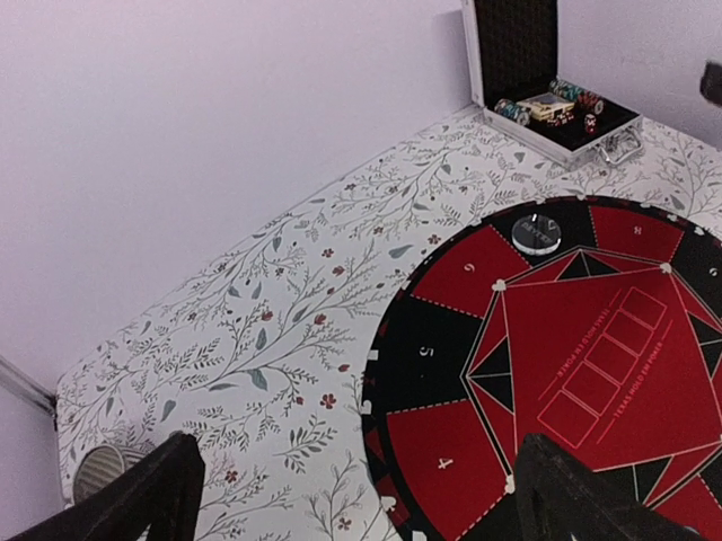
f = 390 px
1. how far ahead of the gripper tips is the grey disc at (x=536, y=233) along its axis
about 0.332m
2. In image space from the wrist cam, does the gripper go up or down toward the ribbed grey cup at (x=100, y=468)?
down
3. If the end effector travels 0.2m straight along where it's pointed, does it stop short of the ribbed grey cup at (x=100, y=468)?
nope
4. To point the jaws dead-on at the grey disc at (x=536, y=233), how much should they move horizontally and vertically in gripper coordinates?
right: 0.209m, then down: 0.059m
